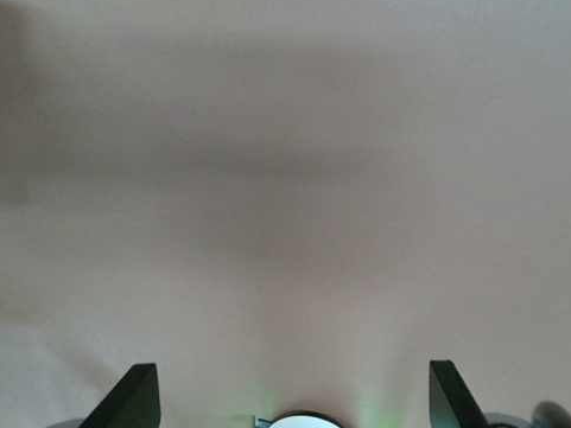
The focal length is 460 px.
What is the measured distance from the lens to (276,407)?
2.293 feet

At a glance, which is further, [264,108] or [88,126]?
[88,126]

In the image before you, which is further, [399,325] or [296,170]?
[399,325]

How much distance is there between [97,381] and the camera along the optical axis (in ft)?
2.497

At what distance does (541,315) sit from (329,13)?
0.431m

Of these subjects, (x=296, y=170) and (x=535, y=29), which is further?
(x=296, y=170)

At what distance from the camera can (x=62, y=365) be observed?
764mm

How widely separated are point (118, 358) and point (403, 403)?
17.02 inches

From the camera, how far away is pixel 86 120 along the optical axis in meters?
0.569

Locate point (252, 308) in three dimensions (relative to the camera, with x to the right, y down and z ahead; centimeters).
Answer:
(-4.4, 12.8, 63.1)

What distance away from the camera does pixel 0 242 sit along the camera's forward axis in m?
0.683

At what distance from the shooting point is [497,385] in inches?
23.33

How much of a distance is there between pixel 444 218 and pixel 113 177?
0.408 m

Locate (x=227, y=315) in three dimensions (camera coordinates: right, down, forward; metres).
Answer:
(-0.079, 0.140, 0.645)

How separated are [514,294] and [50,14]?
24.55 inches

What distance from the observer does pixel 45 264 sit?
2.237ft

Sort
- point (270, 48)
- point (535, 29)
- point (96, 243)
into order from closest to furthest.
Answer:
point (535, 29), point (270, 48), point (96, 243)

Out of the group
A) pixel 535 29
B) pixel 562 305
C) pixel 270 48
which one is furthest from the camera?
pixel 562 305

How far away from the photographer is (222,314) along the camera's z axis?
0.647 m

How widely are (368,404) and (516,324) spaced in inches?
9.51

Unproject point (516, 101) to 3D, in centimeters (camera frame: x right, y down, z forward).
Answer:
(23.5, -11.5, 44.5)

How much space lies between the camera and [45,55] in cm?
54.6

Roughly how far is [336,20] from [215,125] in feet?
0.585
